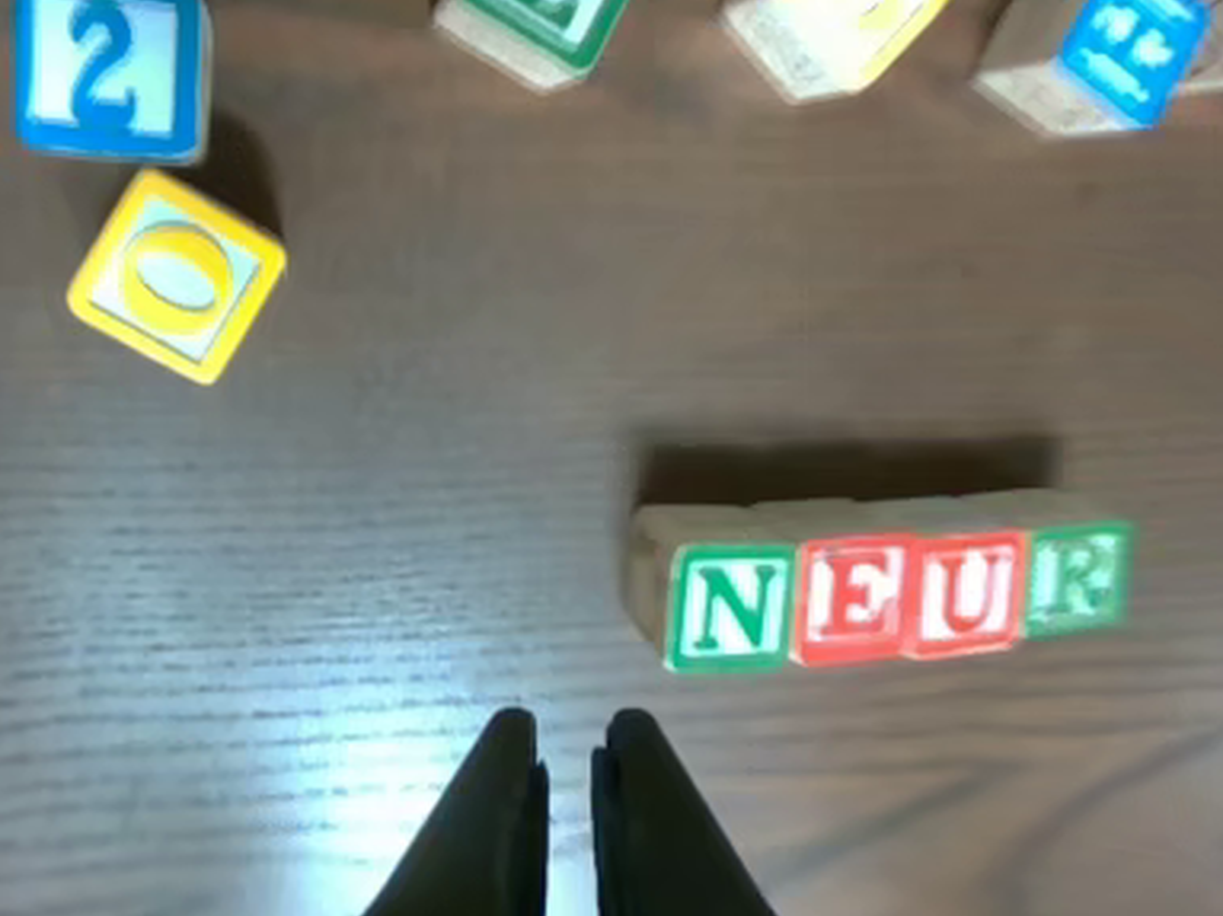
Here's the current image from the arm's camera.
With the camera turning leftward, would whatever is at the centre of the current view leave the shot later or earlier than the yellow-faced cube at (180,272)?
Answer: earlier
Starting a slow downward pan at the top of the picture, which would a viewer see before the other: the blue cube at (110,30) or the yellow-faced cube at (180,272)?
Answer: the blue cube
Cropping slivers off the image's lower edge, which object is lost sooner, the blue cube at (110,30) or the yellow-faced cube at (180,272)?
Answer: the yellow-faced cube
